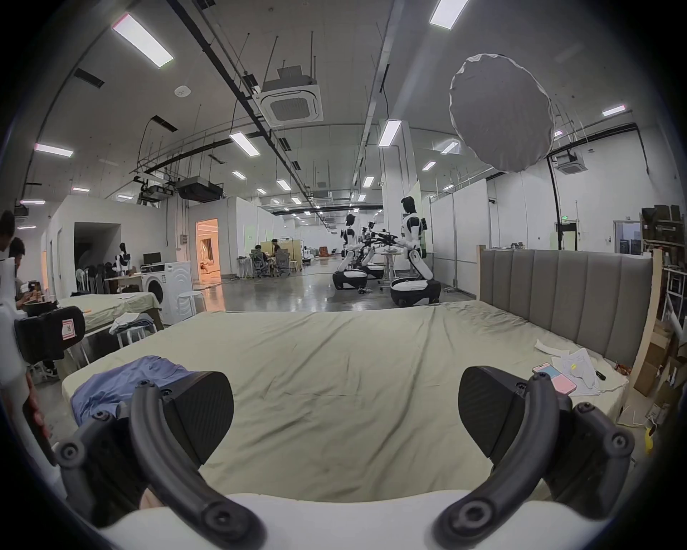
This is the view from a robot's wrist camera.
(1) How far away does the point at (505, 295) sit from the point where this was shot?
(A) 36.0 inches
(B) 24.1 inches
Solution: (A)
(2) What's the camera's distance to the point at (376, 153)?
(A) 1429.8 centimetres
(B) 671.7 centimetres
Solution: (B)
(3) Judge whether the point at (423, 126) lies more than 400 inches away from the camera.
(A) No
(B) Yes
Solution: (A)
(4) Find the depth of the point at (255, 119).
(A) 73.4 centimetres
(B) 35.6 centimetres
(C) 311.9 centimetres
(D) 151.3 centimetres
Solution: (C)
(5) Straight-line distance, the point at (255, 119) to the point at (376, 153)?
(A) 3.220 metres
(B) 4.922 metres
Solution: (B)
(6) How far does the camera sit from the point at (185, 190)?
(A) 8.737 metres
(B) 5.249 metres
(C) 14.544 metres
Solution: (B)
